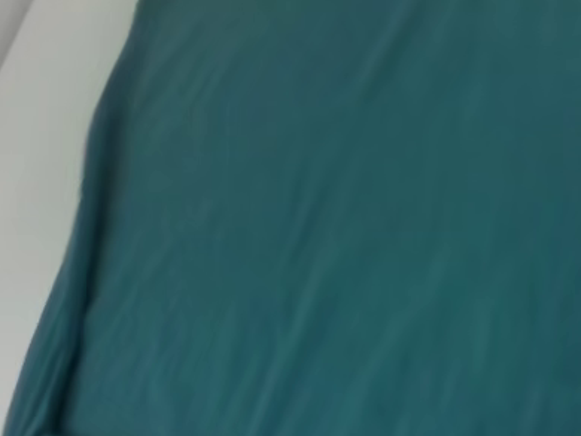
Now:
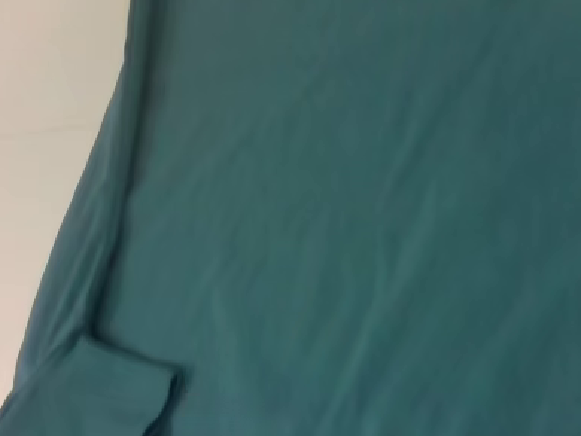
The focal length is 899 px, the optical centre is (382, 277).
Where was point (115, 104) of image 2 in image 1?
[74, 237]
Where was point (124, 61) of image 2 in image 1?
[81, 199]
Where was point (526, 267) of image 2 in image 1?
[388, 306]
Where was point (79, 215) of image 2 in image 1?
[45, 333]
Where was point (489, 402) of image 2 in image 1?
[361, 422]
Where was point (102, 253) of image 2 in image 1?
[62, 362]
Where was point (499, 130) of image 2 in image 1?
[368, 200]
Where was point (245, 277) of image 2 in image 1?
[175, 359]
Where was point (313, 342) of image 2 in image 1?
[227, 402]
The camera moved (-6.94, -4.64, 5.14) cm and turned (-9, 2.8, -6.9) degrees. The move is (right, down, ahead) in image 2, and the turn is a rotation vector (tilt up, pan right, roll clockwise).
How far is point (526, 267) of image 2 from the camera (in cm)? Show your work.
Same point in image 1: (388, 306)
Lens distortion: small
Without the rotation = (388, 306) rotated by (9, -2.8, 6.9) degrees = (349, 162)
Shift in x = 349 − 526 = -177 px
Pixels from centre = 349 − 382 = -33 px
Depth = (focal length × move right − pixels from centre × move ahead) ÷ shift = (899 × (-6.94) − (-33) × 5.14) ÷ (-177) = (-6239.06 − (-169.62)) ÷ (-177) = -6069.44 ÷ (-177) = 34.3 cm
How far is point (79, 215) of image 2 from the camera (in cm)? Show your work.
Same point in image 1: (45, 333)
Lens distortion: small
Without the rotation = (45, 333) rotated by (9, -2.8, 6.9) degrees = (-4, 147)
Shift in x = -4 − 79 = -83 px
Pixels from centre = -4 − 382 = -386 px
Depth = (focal length × move right − pixels from centre × move ahead) ÷ shift = (899 × (-6.94) − (-386) × 5.14) ÷ (-83) = (-6239.06 − (-1984.04)) ÷ (-83) = -4255.02 ÷ (-83) = 51.3 cm
